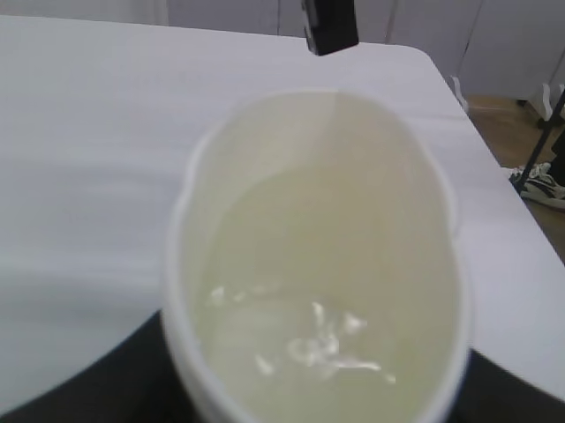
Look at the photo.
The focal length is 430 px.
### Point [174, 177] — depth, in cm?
The z-distance from the camera to point [174, 177] is 26.9 centimeters.

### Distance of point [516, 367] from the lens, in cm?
Point [516, 367] has a depth from the camera of 18.6 centimeters.

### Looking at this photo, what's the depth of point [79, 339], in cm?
Point [79, 339] sits 18.1 centimeters from the camera.

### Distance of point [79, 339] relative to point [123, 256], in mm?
Point [79, 339] lies at a distance from point [123, 256] of about 47 millimeters.

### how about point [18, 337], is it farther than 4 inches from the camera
Yep.

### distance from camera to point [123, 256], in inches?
Point [123, 256] lies at roughly 8.6 inches from the camera.

